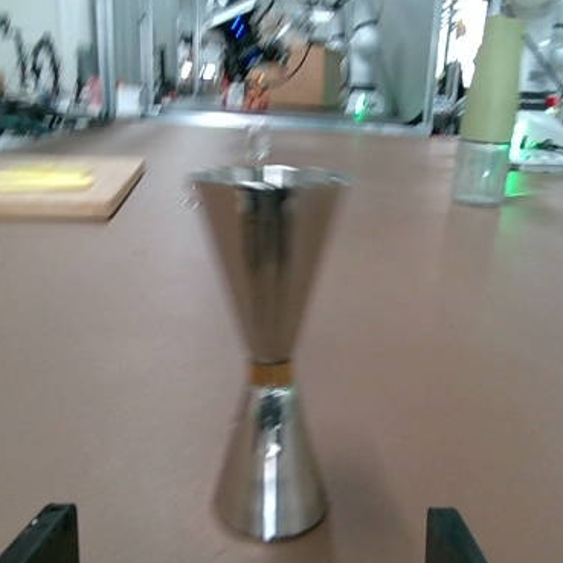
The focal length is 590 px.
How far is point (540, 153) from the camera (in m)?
1.194
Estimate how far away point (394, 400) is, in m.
0.284
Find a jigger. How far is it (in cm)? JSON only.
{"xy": [267, 211], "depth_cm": 16.1}
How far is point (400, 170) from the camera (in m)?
1.089
